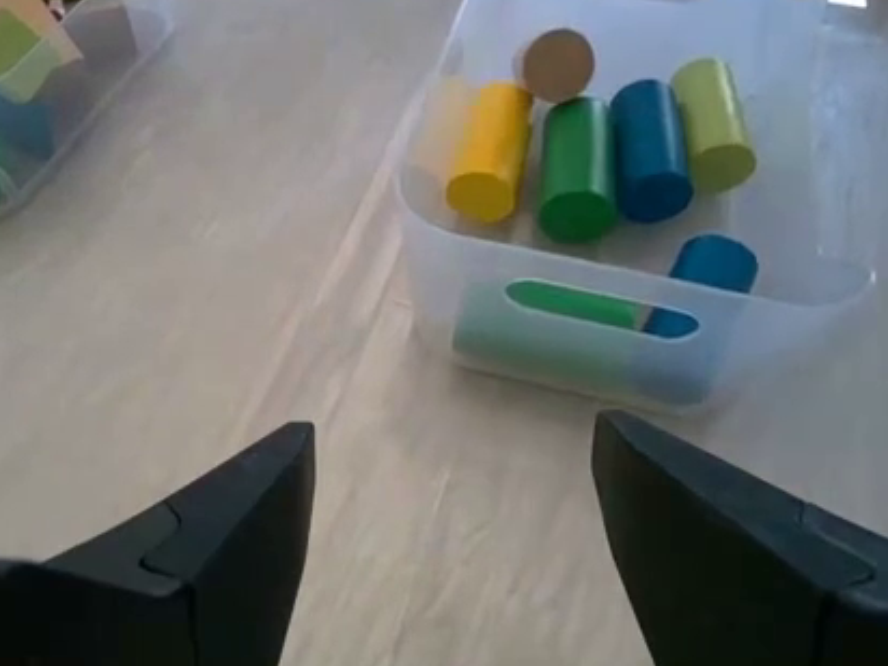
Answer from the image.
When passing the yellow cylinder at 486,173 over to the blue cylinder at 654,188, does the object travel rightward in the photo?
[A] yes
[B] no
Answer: [A]
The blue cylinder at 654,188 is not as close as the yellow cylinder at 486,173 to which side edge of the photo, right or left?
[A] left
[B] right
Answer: [A]
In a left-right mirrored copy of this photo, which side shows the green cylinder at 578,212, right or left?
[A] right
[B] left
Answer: [B]
